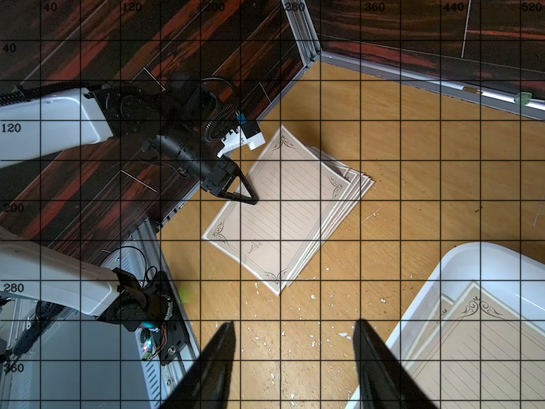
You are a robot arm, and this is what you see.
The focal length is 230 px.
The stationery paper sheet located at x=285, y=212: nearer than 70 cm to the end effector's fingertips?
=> Yep
